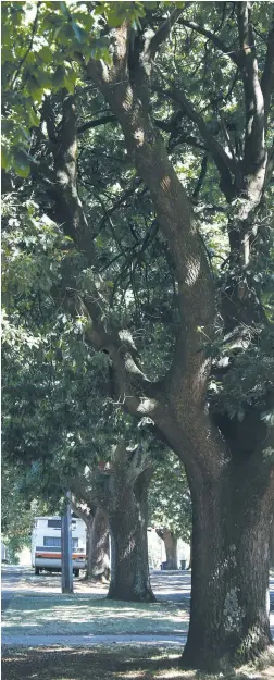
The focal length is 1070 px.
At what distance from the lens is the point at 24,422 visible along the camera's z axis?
14375mm

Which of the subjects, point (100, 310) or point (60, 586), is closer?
point (100, 310)

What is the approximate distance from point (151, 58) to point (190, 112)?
1.53 meters

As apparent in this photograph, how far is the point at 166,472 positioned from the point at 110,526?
210 centimetres

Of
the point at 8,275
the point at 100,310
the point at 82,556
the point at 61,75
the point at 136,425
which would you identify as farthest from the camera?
the point at 82,556

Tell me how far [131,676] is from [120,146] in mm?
6781

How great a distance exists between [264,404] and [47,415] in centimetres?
376

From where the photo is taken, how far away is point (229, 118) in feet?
43.9

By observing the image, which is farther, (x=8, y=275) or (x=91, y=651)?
(x=91, y=651)

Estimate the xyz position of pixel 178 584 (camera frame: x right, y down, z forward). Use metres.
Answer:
(1.48, 8.65, 37.84)

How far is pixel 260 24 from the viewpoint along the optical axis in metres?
13.6

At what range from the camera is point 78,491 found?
25.1 metres

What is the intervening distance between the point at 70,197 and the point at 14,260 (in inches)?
95.6

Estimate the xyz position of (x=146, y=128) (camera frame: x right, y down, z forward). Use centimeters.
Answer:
(9, -212, 1074)

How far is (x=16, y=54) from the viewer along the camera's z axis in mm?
7812

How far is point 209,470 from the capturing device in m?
12.0

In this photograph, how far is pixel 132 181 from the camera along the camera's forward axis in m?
13.5

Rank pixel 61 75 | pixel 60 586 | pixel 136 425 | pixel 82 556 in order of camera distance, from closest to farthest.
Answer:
pixel 61 75 < pixel 136 425 < pixel 60 586 < pixel 82 556

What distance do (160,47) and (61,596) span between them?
1717 cm

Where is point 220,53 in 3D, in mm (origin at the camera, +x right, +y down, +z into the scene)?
(1067, -3667, 13719)

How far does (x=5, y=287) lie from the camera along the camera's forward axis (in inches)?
377

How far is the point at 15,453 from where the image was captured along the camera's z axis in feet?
49.3

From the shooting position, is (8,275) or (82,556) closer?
(8,275)
